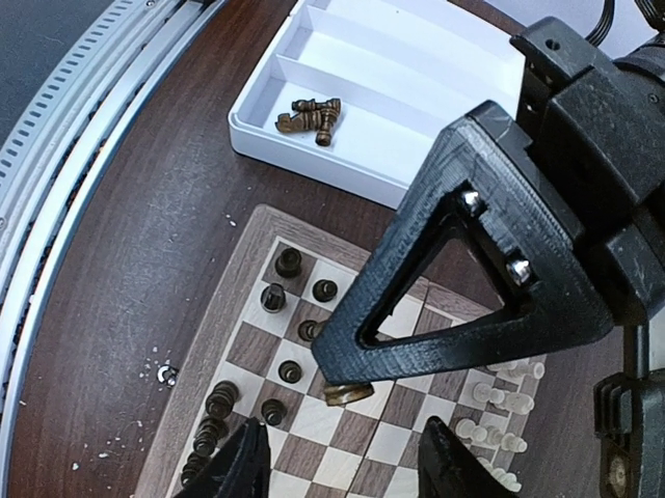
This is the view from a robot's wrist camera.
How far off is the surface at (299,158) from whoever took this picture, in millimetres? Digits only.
260

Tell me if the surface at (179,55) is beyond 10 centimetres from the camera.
Yep.

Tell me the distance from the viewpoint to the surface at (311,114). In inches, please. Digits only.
11.2

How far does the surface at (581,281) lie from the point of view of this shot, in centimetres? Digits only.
6.5

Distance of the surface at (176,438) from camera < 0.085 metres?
Nope.

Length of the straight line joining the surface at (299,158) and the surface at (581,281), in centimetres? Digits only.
22.5

